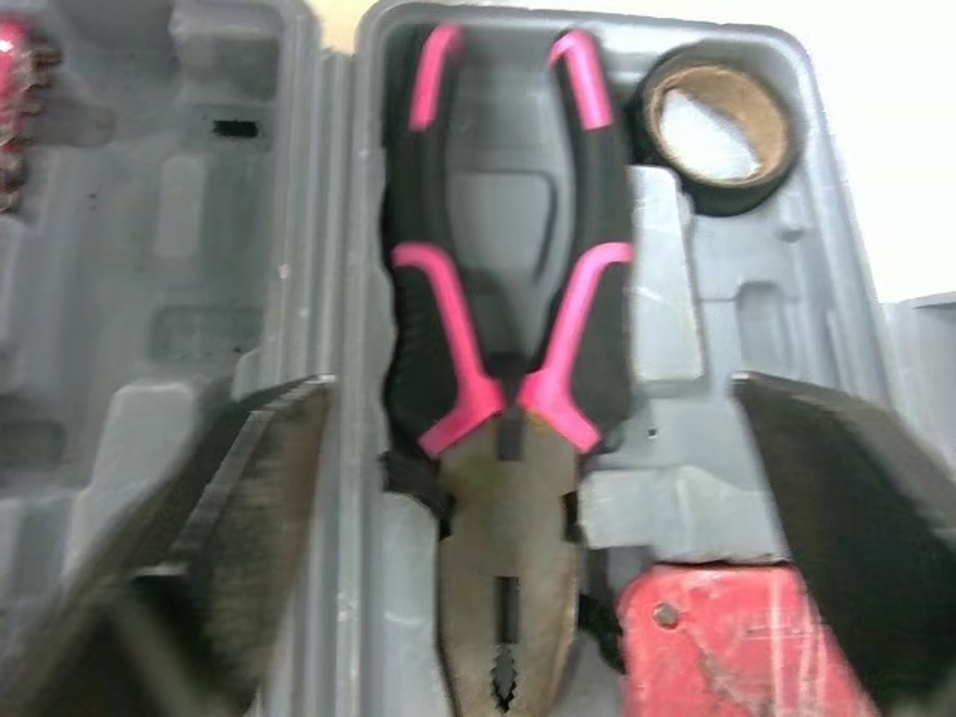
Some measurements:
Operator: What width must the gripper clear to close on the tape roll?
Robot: 43 mm
